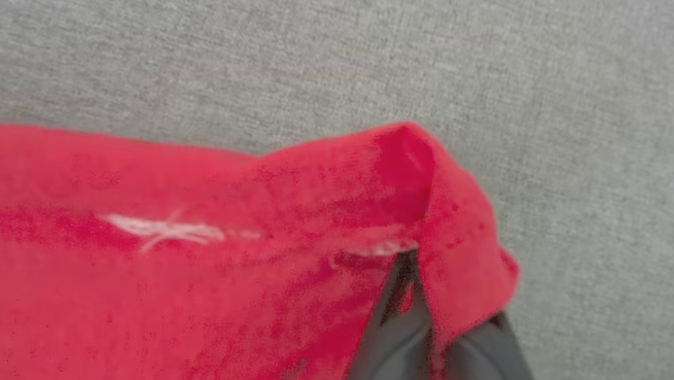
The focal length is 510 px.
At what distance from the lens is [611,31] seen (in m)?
0.16

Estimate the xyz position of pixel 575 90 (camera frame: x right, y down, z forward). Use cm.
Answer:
(7.5, -3.2, 15.2)

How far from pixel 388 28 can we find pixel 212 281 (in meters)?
0.09

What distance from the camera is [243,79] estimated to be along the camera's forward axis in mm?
152

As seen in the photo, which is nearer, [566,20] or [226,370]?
[226,370]

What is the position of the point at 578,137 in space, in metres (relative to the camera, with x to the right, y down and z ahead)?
(0.075, -0.017, 0.149)

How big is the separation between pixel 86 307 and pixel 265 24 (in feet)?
0.30

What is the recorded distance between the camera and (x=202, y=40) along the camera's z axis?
0.15 meters

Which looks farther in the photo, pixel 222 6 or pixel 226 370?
pixel 222 6

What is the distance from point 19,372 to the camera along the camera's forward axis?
13.8 cm

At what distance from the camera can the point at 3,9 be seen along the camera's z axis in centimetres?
15.6

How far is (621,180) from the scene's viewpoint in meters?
0.15

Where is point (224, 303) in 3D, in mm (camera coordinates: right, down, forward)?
(-29, 30, 137)

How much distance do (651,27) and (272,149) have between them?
13.1cm

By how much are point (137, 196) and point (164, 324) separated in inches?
1.33

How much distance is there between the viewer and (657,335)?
13.9 centimetres

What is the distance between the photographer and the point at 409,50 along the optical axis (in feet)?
0.51

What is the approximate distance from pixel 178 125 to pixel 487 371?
113mm

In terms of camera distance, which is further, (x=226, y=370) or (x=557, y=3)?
(x=557, y=3)

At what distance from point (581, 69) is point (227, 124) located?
11.0 cm

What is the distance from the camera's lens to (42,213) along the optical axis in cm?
14.2
